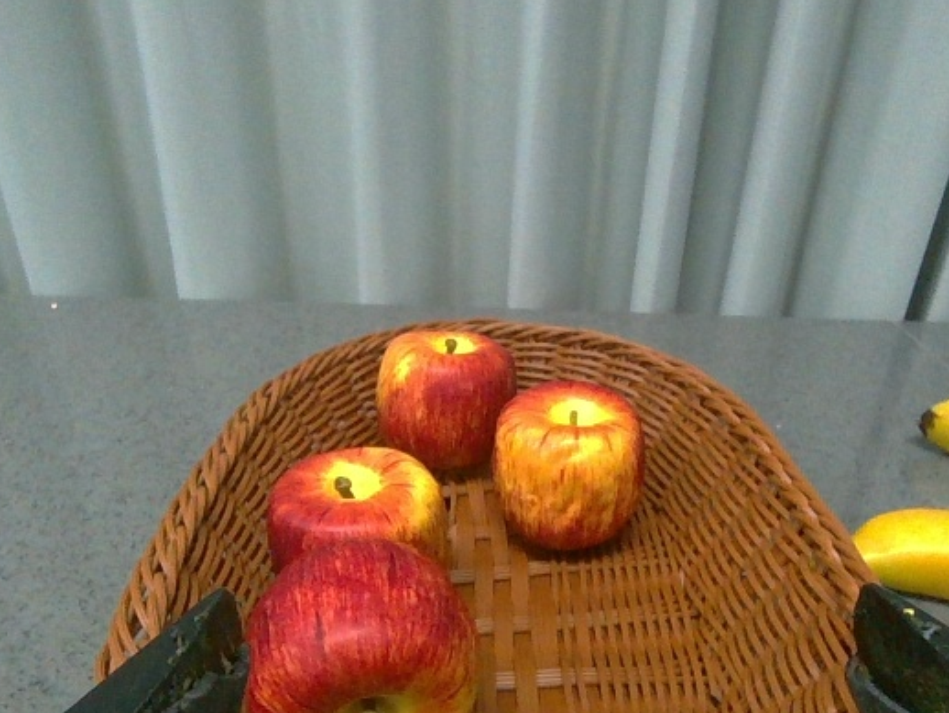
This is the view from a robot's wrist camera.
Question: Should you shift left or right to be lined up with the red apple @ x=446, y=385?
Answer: Relative to the end effector, the red apple @ x=446, y=385 falls on the left.

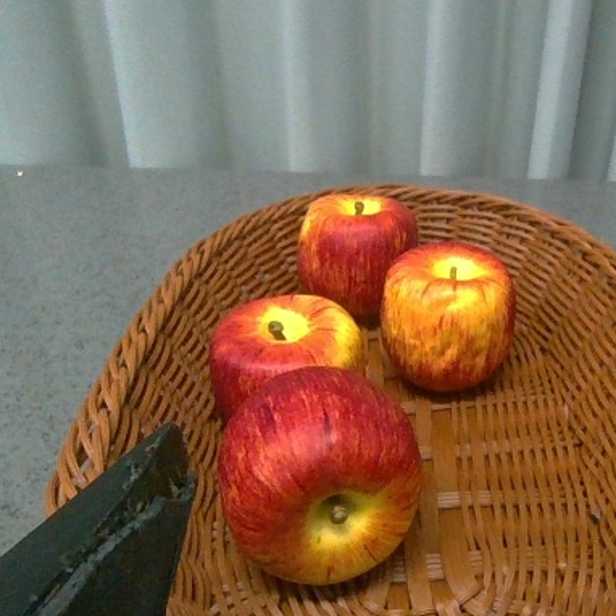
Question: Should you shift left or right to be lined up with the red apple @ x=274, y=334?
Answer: Relative to the end effector, the red apple @ x=274, y=334 falls on the left.

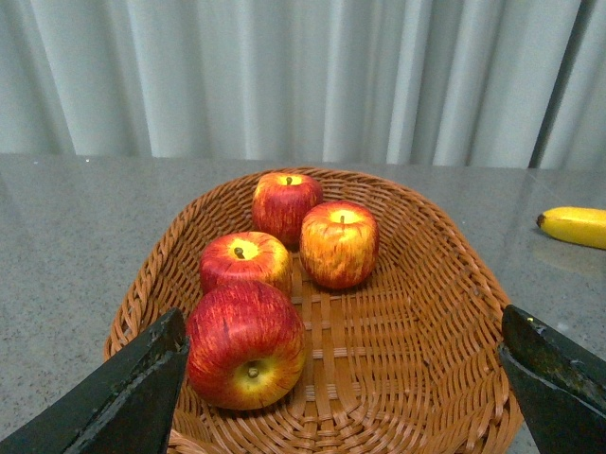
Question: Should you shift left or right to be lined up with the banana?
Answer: Relative to the end effector, the banana falls on the right.

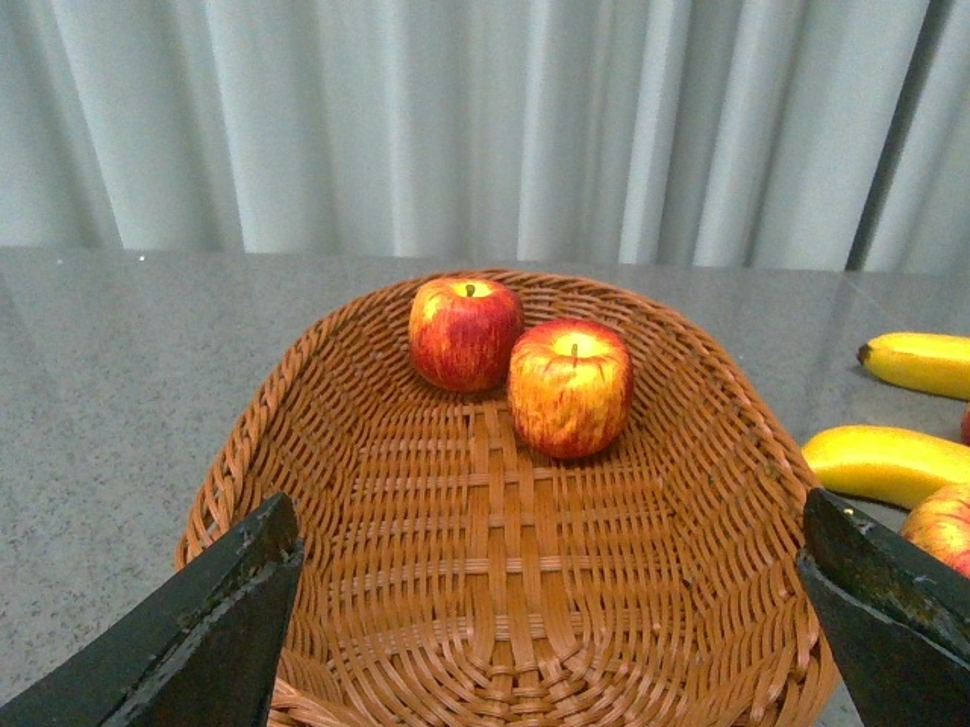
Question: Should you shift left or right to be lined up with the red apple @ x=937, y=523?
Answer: Relative to the end effector, the red apple @ x=937, y=523 falls on the right.

